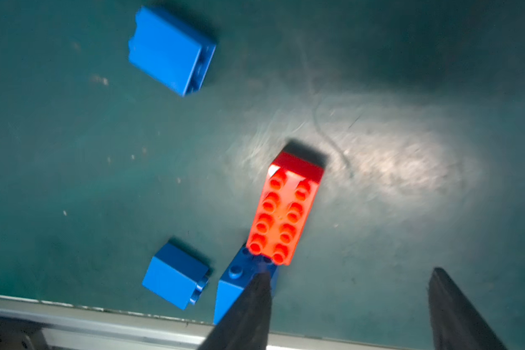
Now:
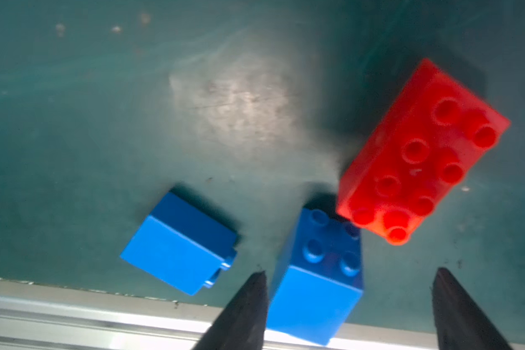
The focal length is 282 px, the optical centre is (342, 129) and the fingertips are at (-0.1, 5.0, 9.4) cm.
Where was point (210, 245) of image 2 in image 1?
[189, 274]
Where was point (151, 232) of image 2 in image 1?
[156, 267]
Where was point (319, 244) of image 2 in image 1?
[240, 268]
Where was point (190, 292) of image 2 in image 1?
[182, 307]
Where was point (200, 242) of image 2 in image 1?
[183, 272]
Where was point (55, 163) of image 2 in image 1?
[110, 230]
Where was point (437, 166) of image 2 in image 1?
[285, 213]
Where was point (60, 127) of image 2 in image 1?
[111, 209]
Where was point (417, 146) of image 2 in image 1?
[271, 202]
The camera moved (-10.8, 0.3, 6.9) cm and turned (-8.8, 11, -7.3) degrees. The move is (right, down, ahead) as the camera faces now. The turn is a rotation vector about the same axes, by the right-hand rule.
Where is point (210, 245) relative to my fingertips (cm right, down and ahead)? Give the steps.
Same point in image 1: (189, 274)
Lens distortion: small
Without the rotation = (189, 274) rotated by (8.8, -11, 7.3) degrees = (106, 214)
Shift in x = 106 - 210 = -104 px
Pixels from centre = 106 - 342 = -236 px
Depth = (focal length * move right - pixels from centre * move ahead) / shift = (282 * (-10.8) - (-236) * 6.9) / (-104) = (-3045.6 - (-1628.4)) / (-104) = -1417.2 / (-104) = 13.6 cm
Right of the camera ≈ -6.4 cm
Down from the camera ≈ 5.3 cm
From the fingertips = (right, down, depth) - fingertips = (-6.4, 5.3, 13.6) - (-0.1, 5.0, 9.4) = (-6.3, 0.3, 4.2) cm
Between the fingers? no
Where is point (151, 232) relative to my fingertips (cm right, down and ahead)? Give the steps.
Same point in image 1: (156, 267)
Lens distortion: small
Without the rotation = (156, 267) rotated by (8.8, -11, 7.3) degrees = (65, 204)
Shift in x = 65 - 151 = -86 px
Pixels from centre = 65 - 342 = -277 px
Depth = (focal length * move right - pixels from centre * move ahead) / shift = (282 * (-10.8) - (-277) * 6.9) / (-86) = (-3045.6 - (-1911.3)) / (-86) = -1134.3 / (-86) = 13.2 cm
Right of the camera ≈ -8.9 cm
Down from the camera ≈ 4.6 cm
From the fingertips = (right, down, depth) - fingertips = (-8.9, 4.6, 13.2) - (-0.1, 5.0, 9.4) = (-8.8, -0.4, 3.8) cm
Between the fingers? no
